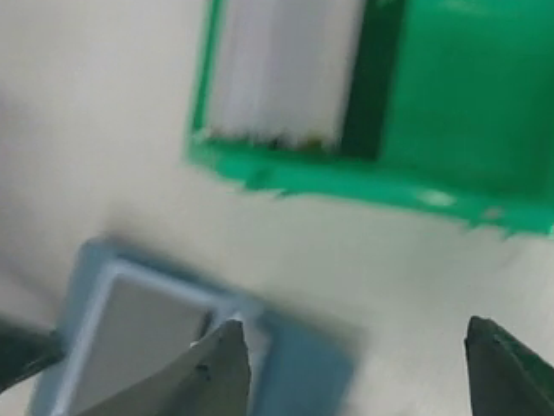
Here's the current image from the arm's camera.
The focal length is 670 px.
the green bin seen at column 498, row 43 distance from viewpoint: 30.2 centimetres
the dark card seen at column 371, row 77 range from camera: 29.4 centimetres
the surface at column 451, row 386 vs the surface at column 330, row 63 nearer: the surface at column 330, row 63
farther one between the surface at column 12, row 160 and the surface at column 440, row 5: the surface at column 12, row 160
the surface at column 21, row 167 depth value: 38.5 centimetres
true distance the surface at column 12, row 160 to the dark card seen at column 371, row 77: 21.0 centimetres
the surface at column 549, row 123 z-depth: 29.5 centimetres
